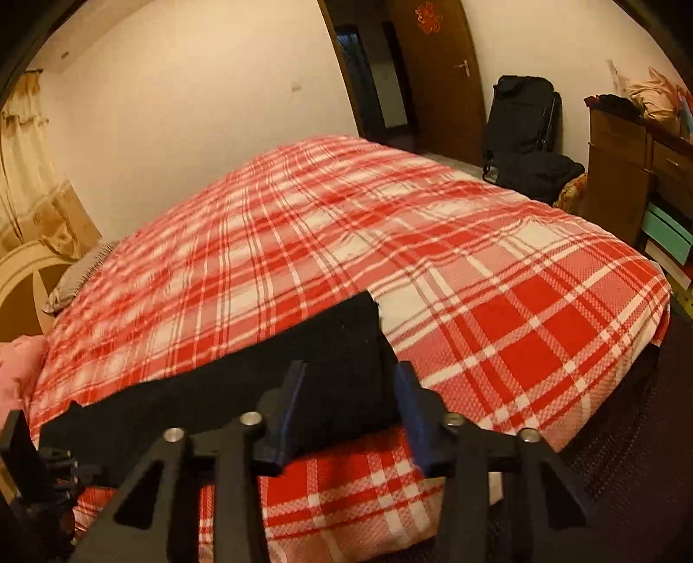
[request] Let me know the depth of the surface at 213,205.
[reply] 843 mm
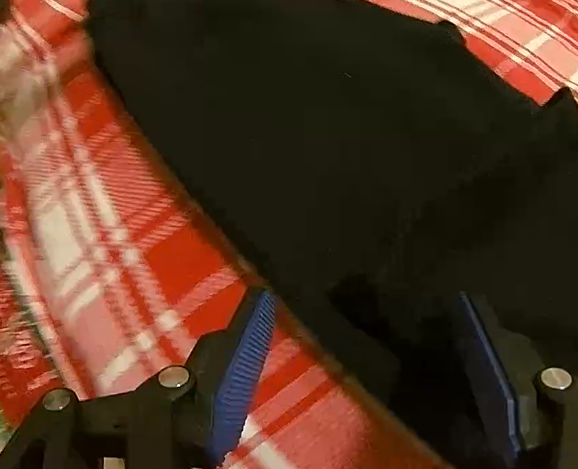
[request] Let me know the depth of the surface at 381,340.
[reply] 132 mm
